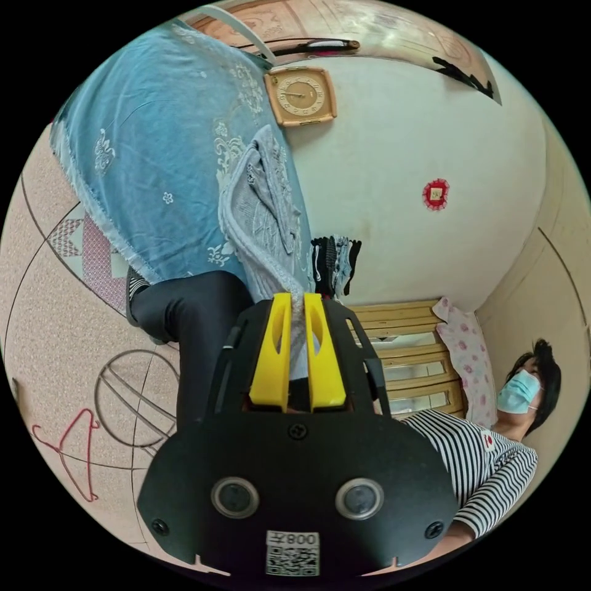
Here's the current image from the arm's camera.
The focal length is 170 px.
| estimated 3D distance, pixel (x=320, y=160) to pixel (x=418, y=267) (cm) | 171.3 |
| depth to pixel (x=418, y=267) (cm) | 185.6 |
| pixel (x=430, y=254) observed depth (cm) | 165.6 |
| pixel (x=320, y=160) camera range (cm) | 109.4 |
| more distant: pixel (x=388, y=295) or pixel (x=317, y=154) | pixel (x=388, y=295) |
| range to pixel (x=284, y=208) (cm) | 76.3 |
